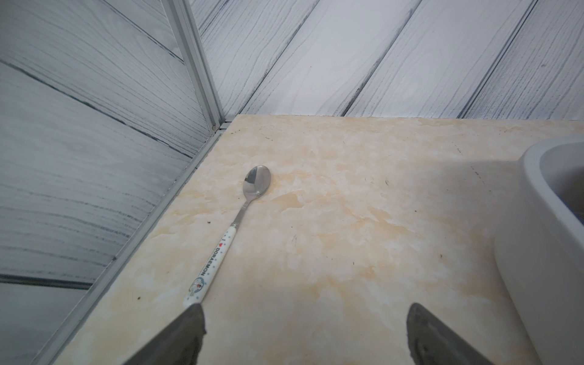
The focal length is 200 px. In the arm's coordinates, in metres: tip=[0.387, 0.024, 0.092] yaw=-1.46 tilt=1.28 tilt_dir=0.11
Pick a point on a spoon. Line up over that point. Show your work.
Spoon: at (257, 182)
Where the gripper would land: (302, 351)
Offset right in the image ≈ -0.053 m
Offset up in the image ≈ 0.161 m
Image right, in the arm's axes = (cos(yaw), sin(yaw)) = (cos(-1.46), sin(-1.46)) = (0.111, -0.994)
Image up, in the arm's axes = (-sin(yaw), cos(yaw)) = (0.994, 0.111)
Move = offset right · image right + offset up · image up = -0.053 · (0.111, -0.994) + 0.161 · (0.994, 0.111) = (0.154, 0.071) m
New position = tip + move = (0.387, 0.024) + (0.154, 0.071) = (0.541, 0.095) m
Length of the move = √(0.154² + 0.071²) = 0.170 m
Lined up before moving (within 0.02 m)? 0.170 ≥ 0.02, so no
